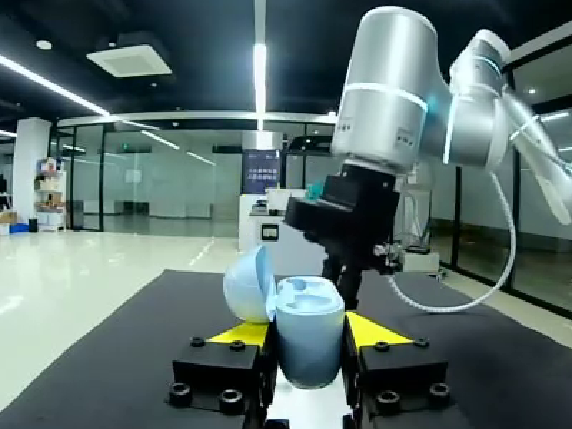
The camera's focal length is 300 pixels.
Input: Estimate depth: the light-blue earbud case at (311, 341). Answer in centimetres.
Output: Somewhere near 10.1 centimetres.
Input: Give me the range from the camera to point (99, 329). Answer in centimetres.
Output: That's 37.9 centimetres.
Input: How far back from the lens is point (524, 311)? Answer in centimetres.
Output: It's 176.0 centimetres away.
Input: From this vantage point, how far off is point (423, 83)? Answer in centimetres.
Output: Estimated at 27.1 centimetres.
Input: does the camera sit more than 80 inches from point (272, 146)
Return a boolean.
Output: true
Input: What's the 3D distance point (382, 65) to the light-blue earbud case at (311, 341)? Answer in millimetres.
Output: 273 millimetres or so.
